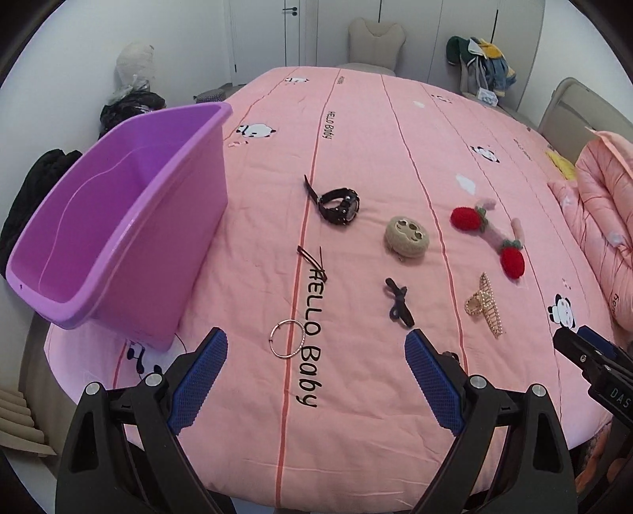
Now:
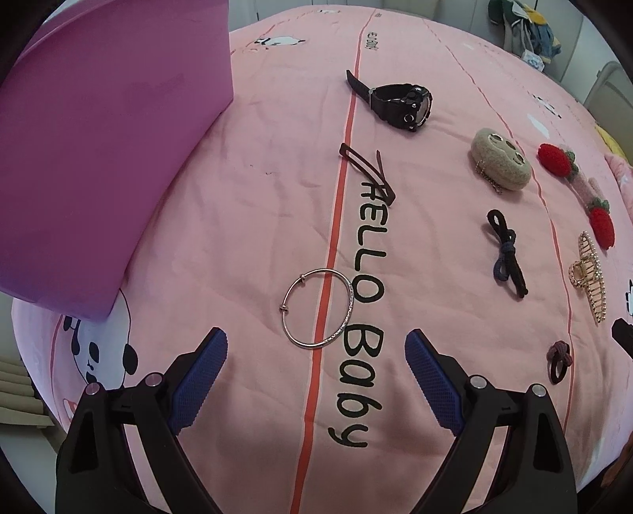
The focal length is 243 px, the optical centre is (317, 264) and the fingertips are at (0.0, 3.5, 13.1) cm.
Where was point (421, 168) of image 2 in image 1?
[347, 254]
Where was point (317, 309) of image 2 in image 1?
[287, 339]
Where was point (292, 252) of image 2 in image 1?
[273, 312]
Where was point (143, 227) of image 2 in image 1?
[186, 296]
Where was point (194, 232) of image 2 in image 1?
[218, 301]
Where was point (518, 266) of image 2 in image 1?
[408, 309]
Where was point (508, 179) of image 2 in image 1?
[408, 252]
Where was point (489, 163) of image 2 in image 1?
[394, 244]
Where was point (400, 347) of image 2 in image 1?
[330, 356]
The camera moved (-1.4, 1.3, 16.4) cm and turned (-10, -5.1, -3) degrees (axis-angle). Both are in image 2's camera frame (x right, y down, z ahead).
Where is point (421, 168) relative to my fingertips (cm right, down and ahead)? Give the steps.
In image 1: (347, 254)
Lens distortion: too large to triangulate
Depth by eye ~ 20.0 cm
Right of the camera ~ 9.8 cm
Down from the camera ~ -9.0 cm
Offset = (right, down, depth) - fingertips = (9.8, -9.0, 20.0) - (0.0, 3.5, 13.1) = (9.8, -12.5, 6.9) cm
Would closing now pinch that exact spot? no
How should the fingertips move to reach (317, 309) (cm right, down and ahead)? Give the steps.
In image 1: (287, 339)
Lens distortion: too large to triangulate
Depth by eye ~ 15.1 cm
Right of the camera = (x - centre x) * depth / focal length = (317 - 317) * 15.1 / 243 = 0.0 cm
Down from the camera = (y - centre y) * depth / focal length = (309 - 264) * 15.1 / 243 = 2.8 cm
Offset = (right, down, depth) - fingertips = (0.0, 2.8, 15.1) - (0.0, 3.5, 13.1) = (0.0, -0.7, 2.0) cm
Would closing now pinch that exact spot? no
